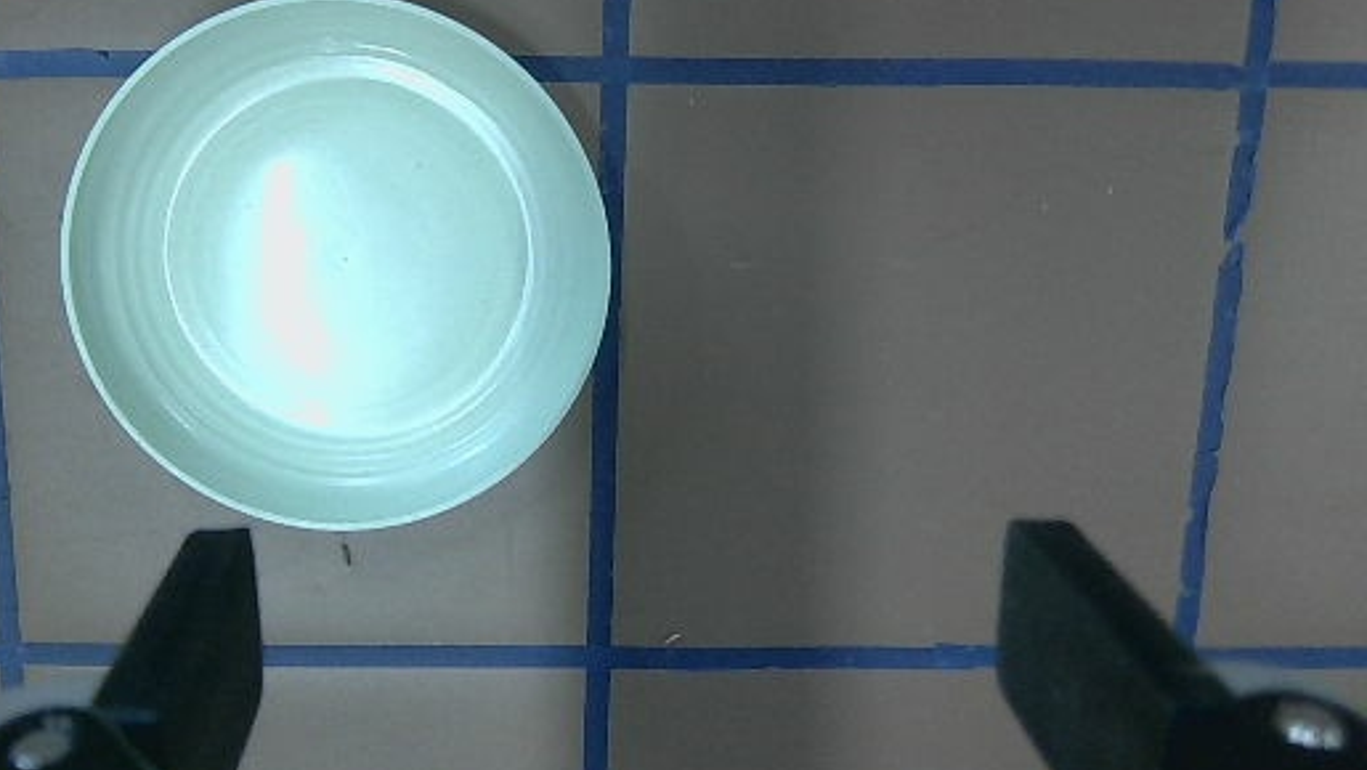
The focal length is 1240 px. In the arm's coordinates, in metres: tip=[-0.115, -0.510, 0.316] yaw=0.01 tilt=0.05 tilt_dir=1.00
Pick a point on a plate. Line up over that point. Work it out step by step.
Plate: pixel (338, 258)
Going straight down, the gripper lands at: (567, 226)
Error right in the image ≈ -0.085 m
Error up in the image ≈ -0.012 m
Image right, in the arm's axes = (cos(yaw), sin(yaw)) = (cos(0.01), sin(0.01)) = (1.000, 0.010)
Image up, in the arm's axes = (-sin(yaw), cos(yaw)) = (-0.010, 1.000)
Move = error right × image right + error up × image up = -0.085 × (1.000, 0.010) + (-0.012) × (-0.010, 1.000) = (-0.085, -0.013) m
Target = tip + move = (-0.115, -0.510) + (-0.085, -0.013) = (-0.200, -0.523) m
Distance to move = √((-0.085)² + (-0.013)²) = 0.086 m
Already lined up (within 0.02 m)? 0.086 ≥ 0.02, so no
